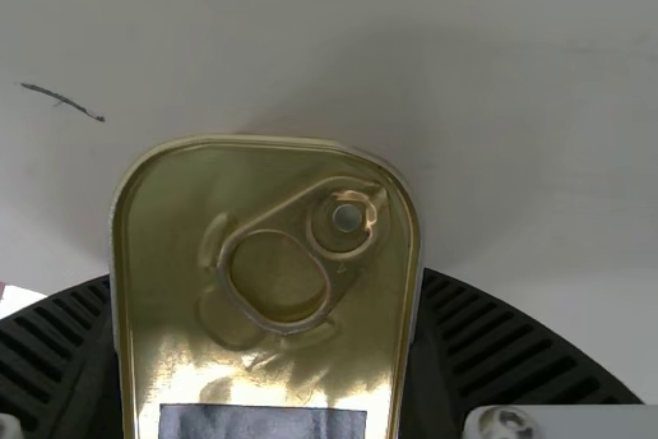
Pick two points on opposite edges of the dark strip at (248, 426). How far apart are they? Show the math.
Real size ≈ 3.8 cm
Endpoints: (159, 423), (365, 431)
Size in pixels = √((365 − 159)² + (431 − 423)²) = 206 px
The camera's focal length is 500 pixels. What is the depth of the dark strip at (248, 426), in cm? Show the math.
Depth = focal length × real size ÷ size in pixels = 500 × 3.8 ÷ 206 = 9.2 cm
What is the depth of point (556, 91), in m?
0.133
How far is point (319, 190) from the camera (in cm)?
8.6
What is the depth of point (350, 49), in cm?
13.0
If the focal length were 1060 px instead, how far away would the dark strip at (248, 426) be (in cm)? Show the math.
Depth = focal length × real size ÷ size in pixels = 1060 × 3.8 ÷ 206 = 19.6 cm
